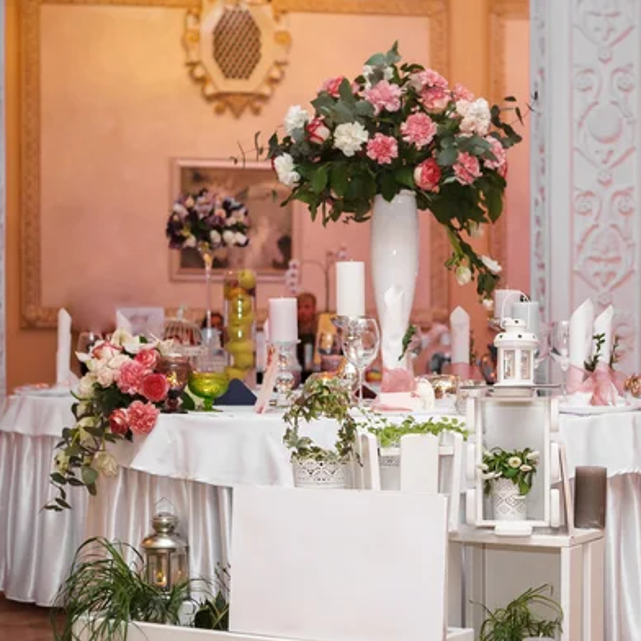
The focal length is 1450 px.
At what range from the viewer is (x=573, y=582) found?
11.3ft

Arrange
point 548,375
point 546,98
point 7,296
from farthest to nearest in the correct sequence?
point 7,296 → point 546,98 → point 548,375

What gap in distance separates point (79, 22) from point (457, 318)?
6948 millimetres

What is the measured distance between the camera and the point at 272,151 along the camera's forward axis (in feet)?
14.0

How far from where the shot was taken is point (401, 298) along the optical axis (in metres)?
4.22

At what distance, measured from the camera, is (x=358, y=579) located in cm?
323

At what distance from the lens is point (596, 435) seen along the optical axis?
3.85 metres

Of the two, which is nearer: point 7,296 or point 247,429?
point 247,429

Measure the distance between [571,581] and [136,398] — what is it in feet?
4.16

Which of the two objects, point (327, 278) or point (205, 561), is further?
point (327, 278)

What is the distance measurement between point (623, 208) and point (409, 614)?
5.54 metres

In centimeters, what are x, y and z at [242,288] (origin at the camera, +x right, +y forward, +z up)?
(-29, 538, 12)

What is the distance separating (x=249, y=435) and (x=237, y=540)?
48 cm

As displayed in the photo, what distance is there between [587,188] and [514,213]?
10.4 feet

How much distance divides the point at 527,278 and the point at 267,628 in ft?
27.3

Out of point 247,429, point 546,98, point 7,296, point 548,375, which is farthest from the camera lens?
point 7,296

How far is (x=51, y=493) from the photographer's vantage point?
5.56m

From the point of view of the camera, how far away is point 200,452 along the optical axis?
385 cm

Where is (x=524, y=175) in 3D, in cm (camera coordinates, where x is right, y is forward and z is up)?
(159, 1149, 113)

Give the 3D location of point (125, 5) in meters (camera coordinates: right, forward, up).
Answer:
(-1.48, 11.03, 2.38)

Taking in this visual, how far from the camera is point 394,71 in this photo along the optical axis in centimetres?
419

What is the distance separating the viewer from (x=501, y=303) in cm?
441

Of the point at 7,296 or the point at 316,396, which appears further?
the point at 7,296
